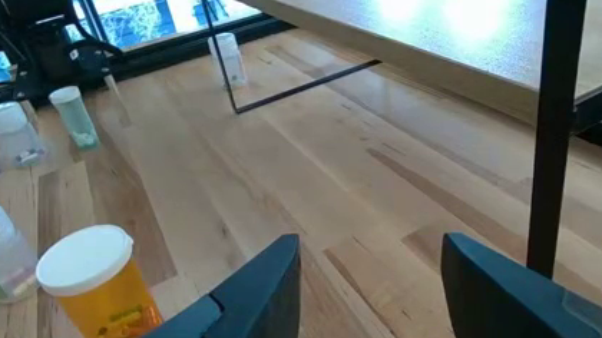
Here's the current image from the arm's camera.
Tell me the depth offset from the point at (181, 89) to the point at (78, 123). -11.1cm
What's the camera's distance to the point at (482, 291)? 8.1cm
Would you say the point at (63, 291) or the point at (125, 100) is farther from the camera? the point at (125, 100)
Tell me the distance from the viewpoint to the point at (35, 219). 41.0cm
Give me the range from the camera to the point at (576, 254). 26.0cm
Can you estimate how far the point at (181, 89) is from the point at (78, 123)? 14.7cm
